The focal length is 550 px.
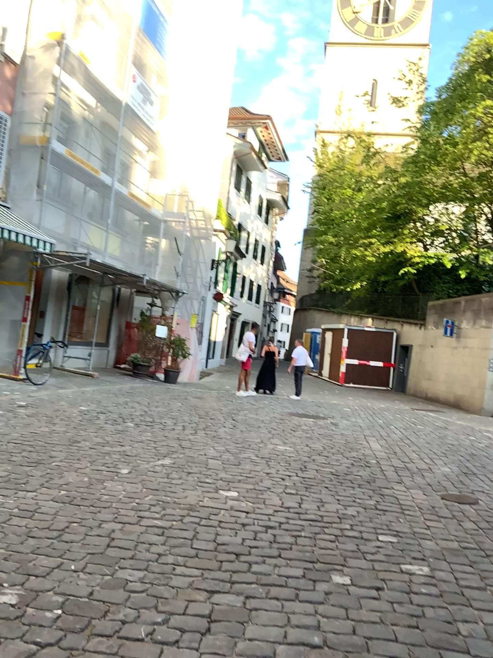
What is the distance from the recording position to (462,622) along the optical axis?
251 cm

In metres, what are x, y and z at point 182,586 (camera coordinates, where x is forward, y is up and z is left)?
(2.60, -1.26, 0.30)

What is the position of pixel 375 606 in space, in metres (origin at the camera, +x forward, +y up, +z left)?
(2.57, -1.34, -0.61)

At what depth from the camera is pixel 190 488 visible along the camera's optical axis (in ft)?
13.8

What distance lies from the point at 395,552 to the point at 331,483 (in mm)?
1688

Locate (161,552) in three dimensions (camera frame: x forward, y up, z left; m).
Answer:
(2.98, -1.26, 0.46)

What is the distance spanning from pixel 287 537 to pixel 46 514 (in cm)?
152

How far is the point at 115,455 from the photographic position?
4.80 metres

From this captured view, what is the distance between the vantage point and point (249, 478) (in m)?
4.74

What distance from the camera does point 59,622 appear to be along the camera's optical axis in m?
2.22

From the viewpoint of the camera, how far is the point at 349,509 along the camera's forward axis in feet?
13.6

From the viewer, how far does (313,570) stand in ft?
9.43

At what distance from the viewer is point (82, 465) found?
444cm

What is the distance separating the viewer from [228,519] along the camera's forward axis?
362cm
